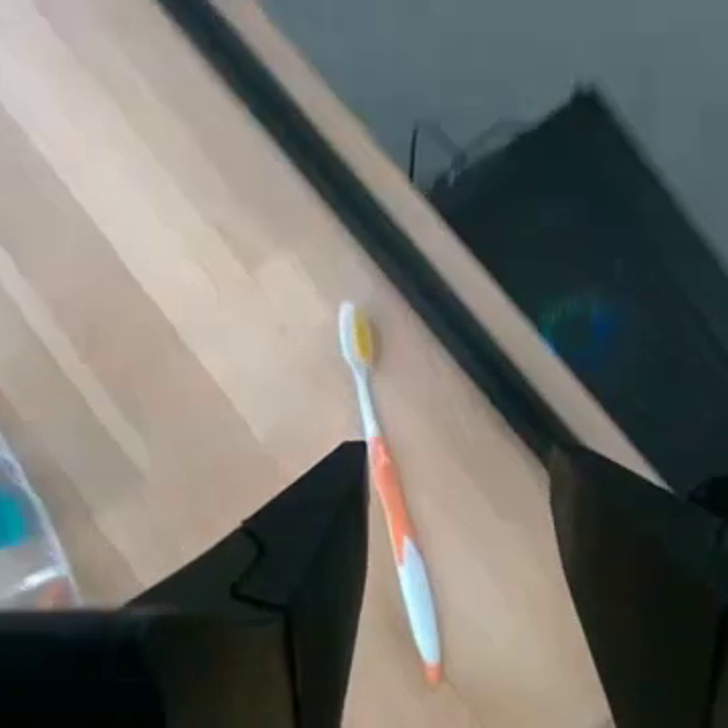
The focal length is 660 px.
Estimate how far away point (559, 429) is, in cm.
30.9
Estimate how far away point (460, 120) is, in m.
1.148
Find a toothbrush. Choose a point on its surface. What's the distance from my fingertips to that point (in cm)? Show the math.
Where the fingertips would meet: at (469, 471), depth ≈ 10.9 cm
Toothbrush: at (352, 324), depth ≈ 32.5 cm
Forward = object depth − fingertip depth = 32.5 − 10.9 = 21.6 cm
Right of the fingertips ≈ -3.7 cm
Down from the fingertips ≈ -3.6 cm
Total distance = √(forward² + right² + down²) = √(21.6² + (-3.7)² + (-3.6)²) = 22.2 cm
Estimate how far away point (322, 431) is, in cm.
32.6
